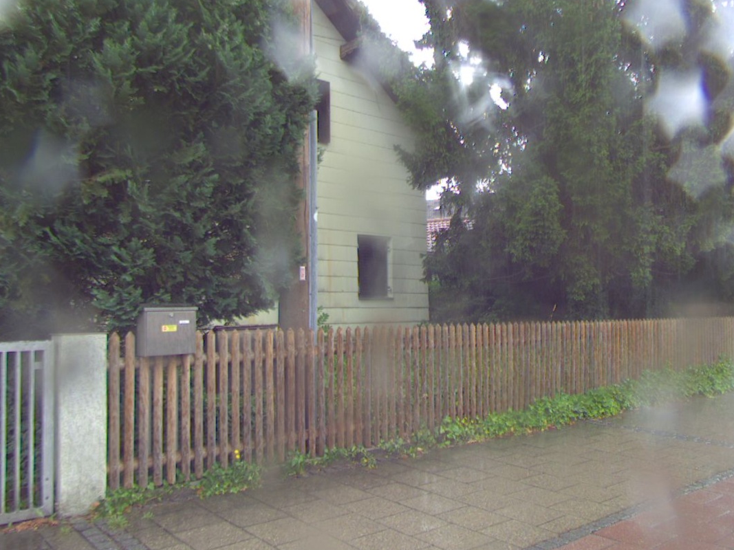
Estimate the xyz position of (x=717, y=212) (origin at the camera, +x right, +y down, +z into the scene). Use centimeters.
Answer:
(507, -86, 985)

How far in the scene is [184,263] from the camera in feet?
15.9

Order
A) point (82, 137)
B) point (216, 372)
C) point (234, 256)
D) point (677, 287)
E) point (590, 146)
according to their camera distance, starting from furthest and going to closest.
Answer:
point (677, 287) > point (590, 146) > point (234, 256) > point (216, 372) > point (82, 137)

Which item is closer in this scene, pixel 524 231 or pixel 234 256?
pixel 234 256

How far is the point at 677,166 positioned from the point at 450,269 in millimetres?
3830

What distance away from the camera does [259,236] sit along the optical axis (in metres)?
5.27

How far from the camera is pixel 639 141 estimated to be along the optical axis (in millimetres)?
9014

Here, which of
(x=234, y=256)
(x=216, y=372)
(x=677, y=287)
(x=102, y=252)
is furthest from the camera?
(x=677, y=287)

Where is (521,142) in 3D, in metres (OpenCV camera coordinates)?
(2.37, -1.95, 10.46)

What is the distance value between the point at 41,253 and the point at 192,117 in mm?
1279

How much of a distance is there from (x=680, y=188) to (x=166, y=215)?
7672 millimetres

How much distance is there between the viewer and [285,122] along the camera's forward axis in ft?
17.5

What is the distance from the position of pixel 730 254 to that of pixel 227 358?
9.90 m

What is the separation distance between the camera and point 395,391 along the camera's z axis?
691 centimetres

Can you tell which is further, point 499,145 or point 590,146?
point 499,145

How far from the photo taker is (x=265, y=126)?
4876mm

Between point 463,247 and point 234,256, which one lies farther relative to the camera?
point 463,247

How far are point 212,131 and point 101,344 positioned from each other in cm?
156

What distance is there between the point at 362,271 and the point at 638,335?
531cm

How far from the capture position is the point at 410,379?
6079 mm

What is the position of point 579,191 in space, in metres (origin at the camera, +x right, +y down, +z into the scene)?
(2.74, -1.03, 8.78)

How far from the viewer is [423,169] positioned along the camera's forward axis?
34.9ft

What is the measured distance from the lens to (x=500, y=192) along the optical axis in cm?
898
